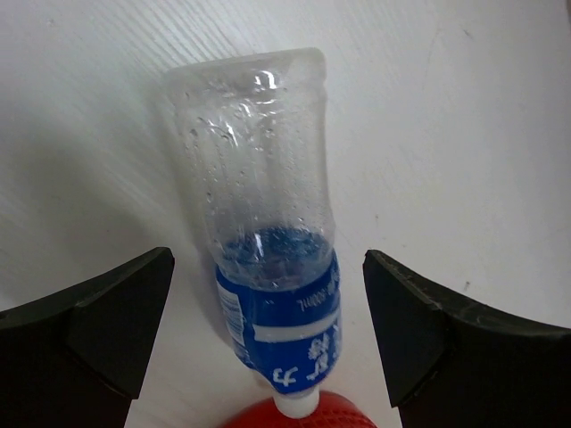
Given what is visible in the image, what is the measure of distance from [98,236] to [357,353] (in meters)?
0.201

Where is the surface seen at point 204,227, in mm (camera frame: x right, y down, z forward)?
(-41, 6, 194)

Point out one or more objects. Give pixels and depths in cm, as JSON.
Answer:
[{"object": "blue label", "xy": [286, 312], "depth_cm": 15.9}]

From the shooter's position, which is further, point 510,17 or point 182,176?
point 510,17

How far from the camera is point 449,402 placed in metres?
0.076

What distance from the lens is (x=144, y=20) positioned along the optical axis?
0.154 meters

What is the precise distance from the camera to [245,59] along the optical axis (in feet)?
0.568

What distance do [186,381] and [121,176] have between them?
0.135 meters

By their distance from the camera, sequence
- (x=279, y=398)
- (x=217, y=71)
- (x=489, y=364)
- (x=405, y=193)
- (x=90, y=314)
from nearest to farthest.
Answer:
(x=489, y=364) < (x=90, y=314) < (x=217, y=71) < (x=279, y=398) < (x=405, y=193)

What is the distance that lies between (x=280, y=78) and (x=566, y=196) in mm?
280

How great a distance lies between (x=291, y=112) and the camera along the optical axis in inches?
7.47

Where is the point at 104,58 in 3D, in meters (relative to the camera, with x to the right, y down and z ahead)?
(-0.077, -0.070, 0.153)

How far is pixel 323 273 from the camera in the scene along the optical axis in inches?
6.57

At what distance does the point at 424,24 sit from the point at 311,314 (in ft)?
0.578

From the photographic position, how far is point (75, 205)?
0.548ft

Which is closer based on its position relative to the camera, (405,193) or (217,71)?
(217,71)

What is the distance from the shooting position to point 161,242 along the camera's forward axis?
188 mm

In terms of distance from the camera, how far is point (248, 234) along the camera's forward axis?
18.3 centimetres
